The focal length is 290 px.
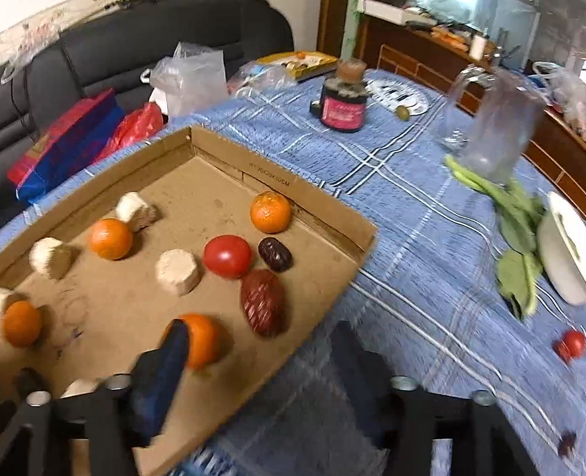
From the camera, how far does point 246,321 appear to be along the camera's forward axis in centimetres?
18.0

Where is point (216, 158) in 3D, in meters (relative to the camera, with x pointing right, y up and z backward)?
(-0.072, 0.077, -0.264)

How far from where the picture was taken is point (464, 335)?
0.190m

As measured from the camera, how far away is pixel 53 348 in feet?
0.460

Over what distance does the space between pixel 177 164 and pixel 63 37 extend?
0.913 metres

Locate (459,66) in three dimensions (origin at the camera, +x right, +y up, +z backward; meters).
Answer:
(0.533, 0.528, -0.672)

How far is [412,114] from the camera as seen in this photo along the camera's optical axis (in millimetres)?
401

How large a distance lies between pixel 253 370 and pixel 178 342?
0.089 meters

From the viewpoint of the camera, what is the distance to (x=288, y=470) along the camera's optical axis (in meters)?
0.126

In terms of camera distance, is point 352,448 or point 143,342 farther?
point 143,342

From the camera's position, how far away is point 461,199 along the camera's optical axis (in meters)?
0.290

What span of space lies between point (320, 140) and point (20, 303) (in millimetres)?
324

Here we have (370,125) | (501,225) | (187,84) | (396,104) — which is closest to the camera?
(501,225)

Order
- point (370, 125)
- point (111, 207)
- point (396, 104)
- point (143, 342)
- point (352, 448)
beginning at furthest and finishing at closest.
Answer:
1. point (396, 104)
2. point (370, 125)
3. point (111, 207)
4. point (143, 342)
5. point (352, 448)

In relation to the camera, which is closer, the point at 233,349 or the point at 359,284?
the point at 233,349

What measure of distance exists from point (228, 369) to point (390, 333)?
112mm

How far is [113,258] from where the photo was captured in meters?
0.184

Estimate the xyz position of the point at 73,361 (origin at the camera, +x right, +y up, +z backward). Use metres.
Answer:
(-0.144, -0.083, -0.139)

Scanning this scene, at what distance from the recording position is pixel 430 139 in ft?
1.195

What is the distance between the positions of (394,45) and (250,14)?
0.566m

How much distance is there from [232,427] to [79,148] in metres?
0.670

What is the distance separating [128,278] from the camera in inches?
7.29

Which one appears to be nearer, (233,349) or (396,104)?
(233,349)
